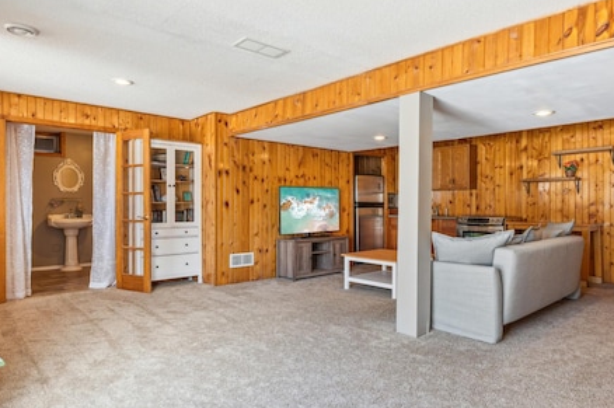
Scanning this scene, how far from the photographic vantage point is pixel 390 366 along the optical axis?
2.67 m

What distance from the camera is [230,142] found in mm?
5627

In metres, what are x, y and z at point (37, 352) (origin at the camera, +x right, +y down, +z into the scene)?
(-1.90, 1.05, 2.91)

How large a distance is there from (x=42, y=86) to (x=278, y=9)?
304cm

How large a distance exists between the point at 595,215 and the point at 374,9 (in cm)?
477

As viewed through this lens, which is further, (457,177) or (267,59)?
(457,177)

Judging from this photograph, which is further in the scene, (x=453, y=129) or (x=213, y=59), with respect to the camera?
(x=453, y=129)

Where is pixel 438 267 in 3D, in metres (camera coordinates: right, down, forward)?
(1.09, 0.52, 3.45)

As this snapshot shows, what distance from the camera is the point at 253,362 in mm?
2726

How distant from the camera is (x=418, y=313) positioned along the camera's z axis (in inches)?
129

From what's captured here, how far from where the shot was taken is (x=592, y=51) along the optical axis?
8.31 ft

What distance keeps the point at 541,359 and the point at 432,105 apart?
2159 mm

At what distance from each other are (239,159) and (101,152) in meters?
1.76

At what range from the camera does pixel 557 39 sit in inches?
103

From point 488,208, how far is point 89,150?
6716 mm

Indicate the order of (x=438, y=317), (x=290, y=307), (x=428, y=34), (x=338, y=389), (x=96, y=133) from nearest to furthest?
(x=338, y=389)
(x=428, y=34)
(x=438, y=317)
(x=290, y=307)
(x=96, y=133)

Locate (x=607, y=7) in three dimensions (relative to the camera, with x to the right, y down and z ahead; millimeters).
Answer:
(1744, -1138, 2419)

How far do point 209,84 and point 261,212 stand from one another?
231cm

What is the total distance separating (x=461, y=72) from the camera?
10.1 ft

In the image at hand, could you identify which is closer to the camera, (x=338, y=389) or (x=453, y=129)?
(x=338, y=389)

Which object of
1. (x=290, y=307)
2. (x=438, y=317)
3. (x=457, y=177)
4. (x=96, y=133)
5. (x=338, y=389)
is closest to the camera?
(x=338, y=389)

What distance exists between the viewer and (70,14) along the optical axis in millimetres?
2592

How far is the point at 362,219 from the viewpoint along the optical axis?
739 cm
